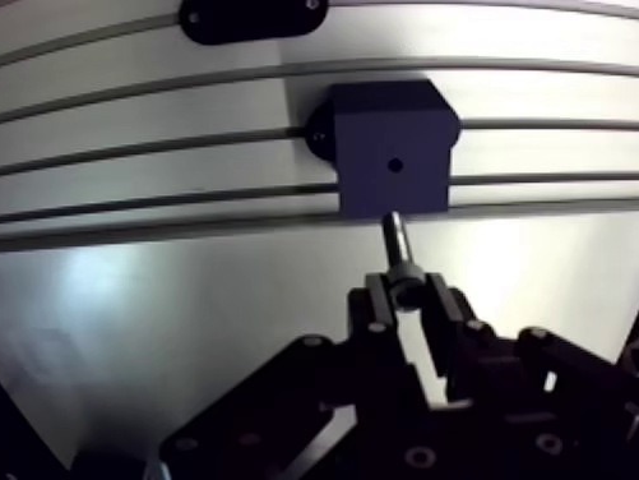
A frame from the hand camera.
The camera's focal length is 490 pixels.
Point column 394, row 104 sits 303 mm from the camera.
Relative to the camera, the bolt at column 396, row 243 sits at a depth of 189 mm.
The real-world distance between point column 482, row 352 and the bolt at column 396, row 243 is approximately 76 mm.
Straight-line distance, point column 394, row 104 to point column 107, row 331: 371 mm.
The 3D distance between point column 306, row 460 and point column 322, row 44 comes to 474 mm.
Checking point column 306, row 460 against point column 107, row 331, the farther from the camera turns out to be point column 306, row 460.
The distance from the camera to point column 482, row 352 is 120 mm.
